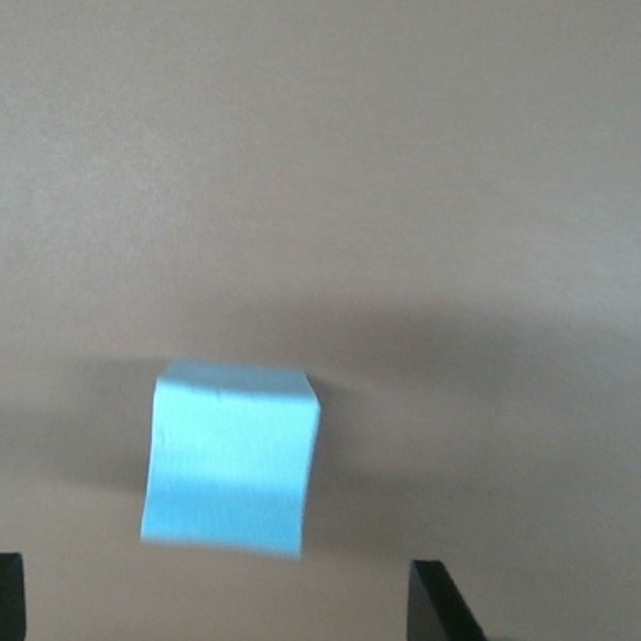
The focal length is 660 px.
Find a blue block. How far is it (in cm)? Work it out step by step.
Position in the image: (231, 427)
Endpoints: (152, 448), (309, 465)
Apparent span = sqrt((309 - 152)**2 + (465 - 448)**2) = 158 px
Actual span ~ 5.6 cm
Depth = focal length * actual span / apparent span = 660 * 5.6 / 158 = 23.4 cm
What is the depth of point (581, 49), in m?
0.271
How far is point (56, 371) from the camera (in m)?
0.280
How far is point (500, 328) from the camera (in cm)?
28.4
